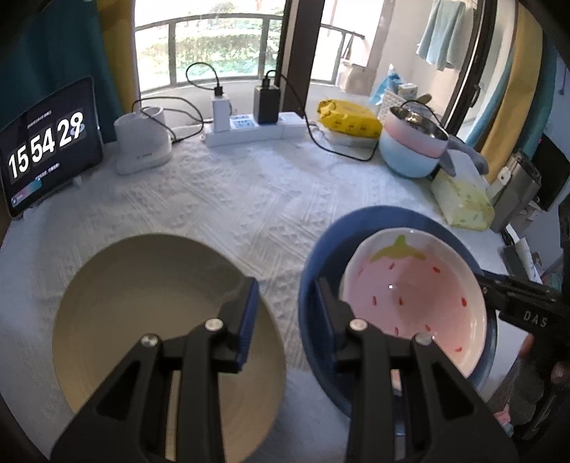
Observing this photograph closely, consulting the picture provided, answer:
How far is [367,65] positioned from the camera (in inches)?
61.89

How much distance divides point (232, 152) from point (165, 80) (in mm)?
1704

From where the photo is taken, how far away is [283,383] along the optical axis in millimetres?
108

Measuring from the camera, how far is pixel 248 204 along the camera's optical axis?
0.26 meters

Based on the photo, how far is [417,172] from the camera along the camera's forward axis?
30.8cm

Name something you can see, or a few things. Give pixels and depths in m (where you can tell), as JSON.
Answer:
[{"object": "yellow pack", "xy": [349, 118], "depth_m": 0.350}, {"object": "pink strawberry-pattern bowl", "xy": [410, 289], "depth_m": 0.153}, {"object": "power strip", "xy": [249, 132], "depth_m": 0.345}, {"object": "beige plate", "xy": [143, 303], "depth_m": 0.153}, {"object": "tablet clock", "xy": [46, 142]}, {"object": "dark blue bowl", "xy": [313, 258], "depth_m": 0.125}]

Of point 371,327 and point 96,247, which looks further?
point 96,247

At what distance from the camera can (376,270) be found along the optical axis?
0.15 m

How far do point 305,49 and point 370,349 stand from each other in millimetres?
553

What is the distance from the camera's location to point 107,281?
144mm

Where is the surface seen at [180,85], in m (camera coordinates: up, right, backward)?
(1.200, -0.851, -1.375)

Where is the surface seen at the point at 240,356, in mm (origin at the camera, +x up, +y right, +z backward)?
(-46, -16, -69)

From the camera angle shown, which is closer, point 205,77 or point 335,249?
point 335,249

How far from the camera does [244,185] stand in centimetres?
28.2

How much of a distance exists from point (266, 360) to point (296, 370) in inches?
1.59

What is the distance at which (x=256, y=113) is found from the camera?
34.2 cm

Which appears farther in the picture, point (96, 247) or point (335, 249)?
point (96, 247)

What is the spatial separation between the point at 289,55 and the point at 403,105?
0.28 m
